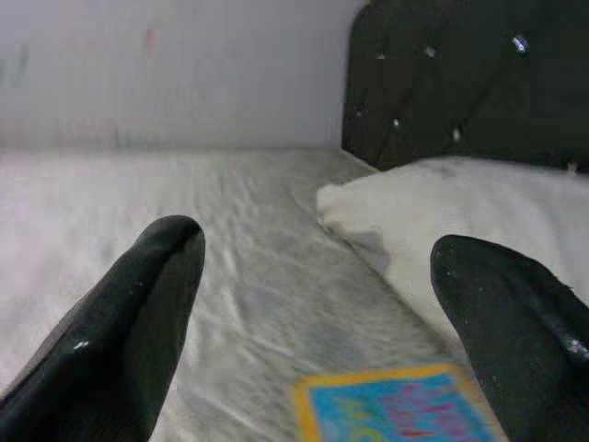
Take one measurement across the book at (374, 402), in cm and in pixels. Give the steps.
Real size ≈ 18.5 cm
Edge pixels: (295, 402), (479, 402)
Size in the image = 479 - 295 = 184 px
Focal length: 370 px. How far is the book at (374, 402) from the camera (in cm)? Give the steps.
Depth = focal length × real size / size in the image = 370 × 18.5 / 184 = 37.2 cm
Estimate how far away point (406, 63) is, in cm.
100.1
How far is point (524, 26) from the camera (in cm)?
64.8
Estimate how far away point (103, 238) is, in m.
0.686
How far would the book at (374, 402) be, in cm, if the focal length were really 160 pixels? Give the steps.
Depth = focal length × real size / size in the image = 160 × 18.5 / 184 = 16.1 cm
